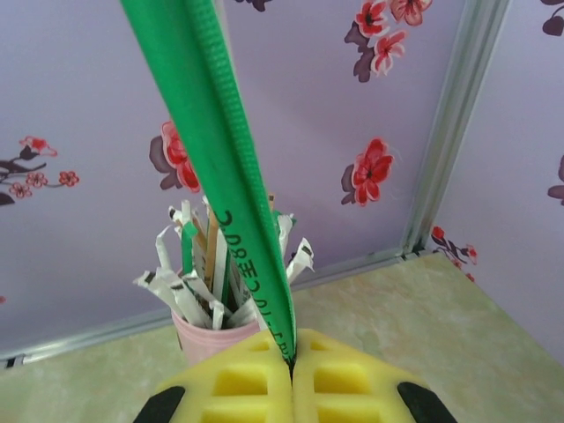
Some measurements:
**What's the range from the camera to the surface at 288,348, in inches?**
Roughly 2.9in.

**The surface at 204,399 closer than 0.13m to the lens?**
Yep.

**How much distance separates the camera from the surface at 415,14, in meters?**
Roughly 0.418m.

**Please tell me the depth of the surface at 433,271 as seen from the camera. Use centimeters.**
Roughly 56.4cm.

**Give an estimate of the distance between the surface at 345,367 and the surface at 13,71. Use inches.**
Roughly 15.8in.

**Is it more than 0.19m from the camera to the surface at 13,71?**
Yep.

